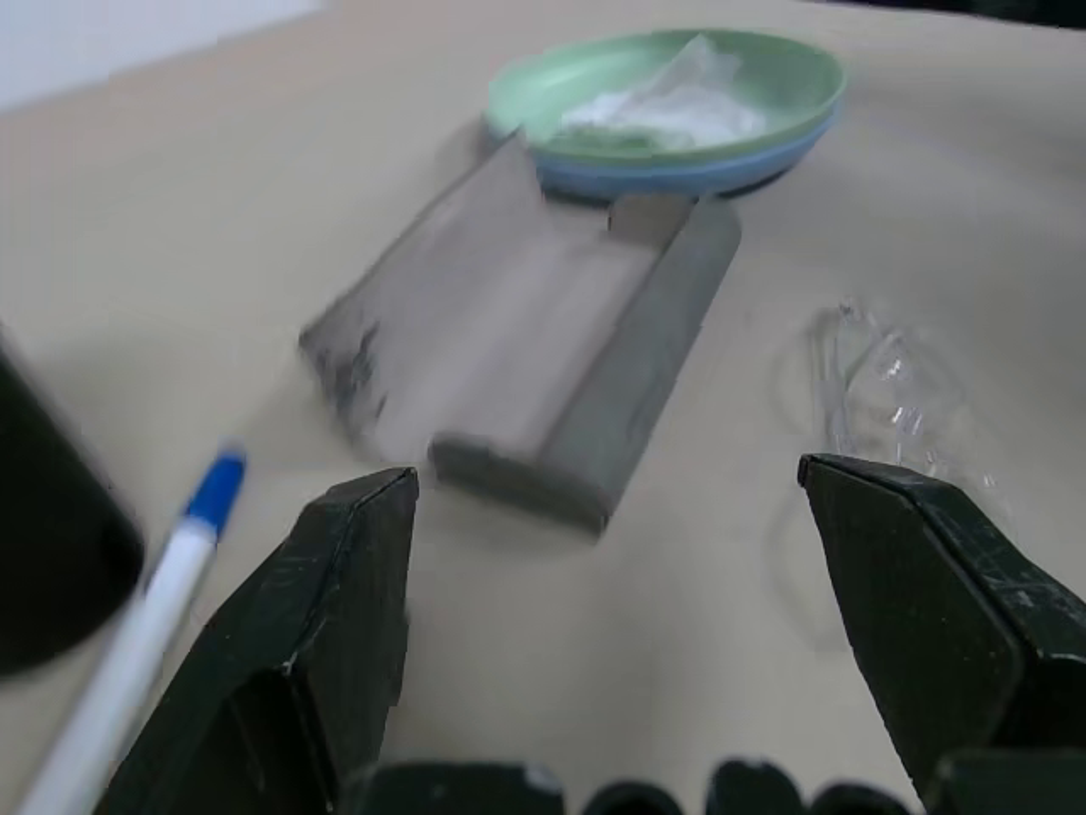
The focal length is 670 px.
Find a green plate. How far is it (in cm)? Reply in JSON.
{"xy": [789, 80], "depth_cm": 35.7}
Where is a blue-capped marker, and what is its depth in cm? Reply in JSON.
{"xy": [73, 776], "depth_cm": 13.4}
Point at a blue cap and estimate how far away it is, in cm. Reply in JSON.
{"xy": [216, 493], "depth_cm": 19.0}
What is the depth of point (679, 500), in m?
0.190
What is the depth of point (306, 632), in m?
0.061
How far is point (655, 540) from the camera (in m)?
0.181
